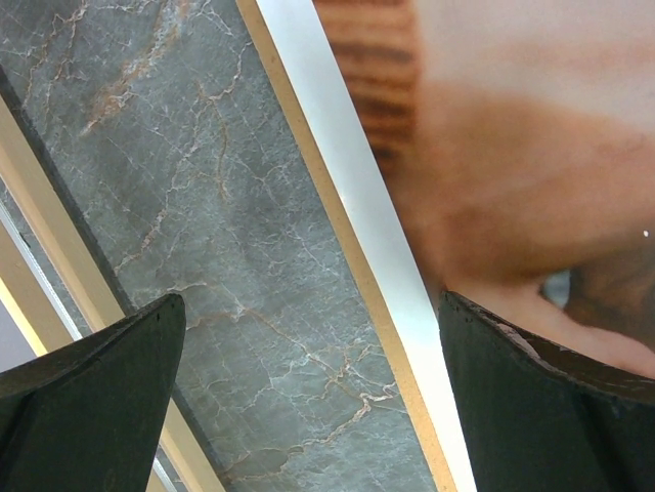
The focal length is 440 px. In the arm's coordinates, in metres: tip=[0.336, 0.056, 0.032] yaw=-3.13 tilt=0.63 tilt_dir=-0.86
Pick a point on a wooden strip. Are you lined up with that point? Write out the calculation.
Wooden strip: pixel (32, 192)
Where the gripper would land if lowered straight down: (334, 275)
Error right in the image ≈ -0.140 m
Error up in the image ≈ 0.021 m
Image right, in the arm's axes = (cos(yaw), sin(yaw)) = (cos(-3.13), sin(-3.13)) = (-1.000, -0.012)
Image up, in the arm's axes = (-sin(yaw), cos(yaw)) = (0.012, -1.000)
Move = error right * image right + error up * image up = -0.140 * (-1.000, -0.012) + 0.021 * (0.012, -1.000) = (0.140, -0.019) m
New position = tip + move = (0.336, 0.056) + (0.140, -0.019) = (0.476, 0.037) m
Distance to move = sqrt(0.140^2 + (-0.019)^2) = 0.141 m
Lined up (within 0.02 m)? 0.141 >= 0.02, so no
